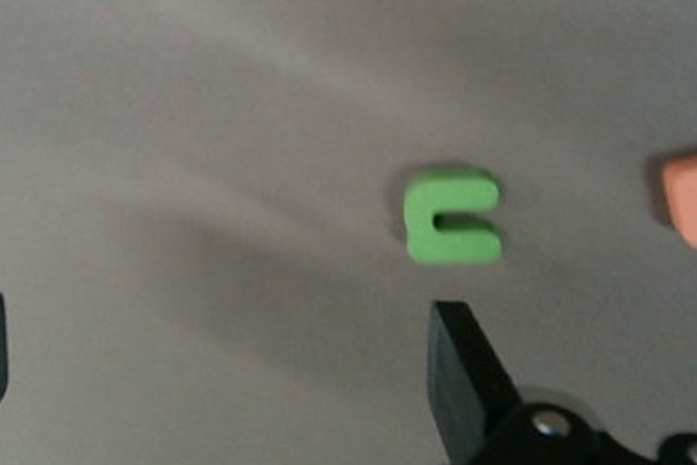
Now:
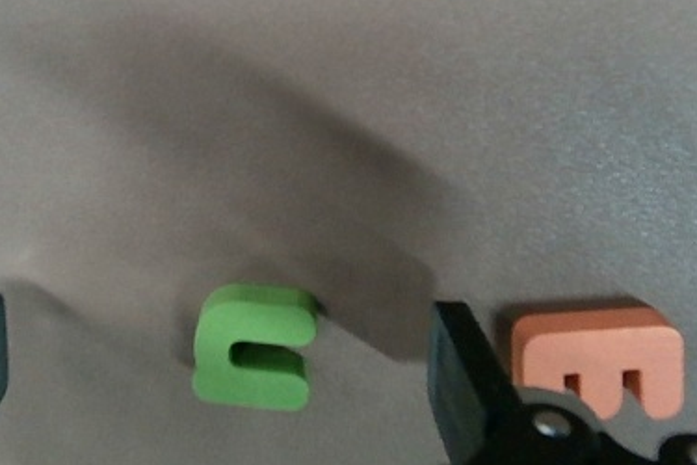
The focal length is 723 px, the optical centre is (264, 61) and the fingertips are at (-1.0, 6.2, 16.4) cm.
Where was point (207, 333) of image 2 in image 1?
[412, 209]
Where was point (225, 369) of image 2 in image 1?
[431, 235]
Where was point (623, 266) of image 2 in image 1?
out of view
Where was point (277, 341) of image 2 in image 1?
[469, 209]
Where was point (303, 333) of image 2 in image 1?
[489, 200]
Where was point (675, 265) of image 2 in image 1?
out of view
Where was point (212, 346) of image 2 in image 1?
[418, 219]
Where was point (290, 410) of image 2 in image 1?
[488, 264]
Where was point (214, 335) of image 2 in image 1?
[418, 210]
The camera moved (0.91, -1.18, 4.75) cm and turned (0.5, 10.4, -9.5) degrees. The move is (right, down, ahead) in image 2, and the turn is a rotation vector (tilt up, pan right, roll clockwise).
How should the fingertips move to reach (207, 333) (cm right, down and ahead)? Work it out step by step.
In image 1: (412, 209)
Lens distortion: small
Corrected for the turn = (412, 209) rotated by (-0.5, -10.4, 9.5) degrees = (253, 224)
Parallax in y = 224 - 333 = -109 px
Pixels from centre = 224 - 61 = 163 px
Depth = (focal length * move down - pixels from centre * move ahead) / parallax = (723 * (-1.18) - 163 * 4.75) / (-109) = (-853.14 - 774.25) / (-109) = -1627.39 / (-109) = 14.9 cm
Right of the camera = (x - centre x) * depth / focal length = (207 - 264) * 14.9 / 723 = -1.2 cm
Down from the camera = (y - centre y) * depth / focal length = (333 - 61) * 14.9 / 723 = 5.6 cm
Offset = (right, down, depth) - fingertips = (-1.2, 5.6, 14.9) - (-1.0, 6.2, 16.4) = (-0.2, -0.6, -1.5) cm
Is that point where the fingertips would close? yes
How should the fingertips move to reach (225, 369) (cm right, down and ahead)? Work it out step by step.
In image 1: (431, 235)
Lens distortion: small
Corrected for the turn = (431, 235) rotated by (-0.5, -10.4, 9.5) degrees = (267, 252)
Parallax in y = 252 - 369 = -117 px
Pixels from centre = 252 - 61 = 191 px
Depth = (focal length * move down - pixels from centre * move ahead) / parallax = (723 * (-1.18) - 191 * 4.75) / (-117) = (-853.14 - 907.25) / (-117) = -1760.39 / (-117) = 15.0 cm
Right of the camera = (x - centre x) * depth / focal length = (225 - 264) * 15.0 / 723 = -0.8 cm
Down from the camera = (y - centre y) * depth / focal length = (369 - 61) * 15.0 / 723 = 6.4 cm
Offset = (right, down, depth) - fingertips = (-0.8, 6.4, 15.0) - (-1.0, 6.2, 16.4) = (0.2, 0.2, -1.4) cm
Is that point where the fingertips would close? yes
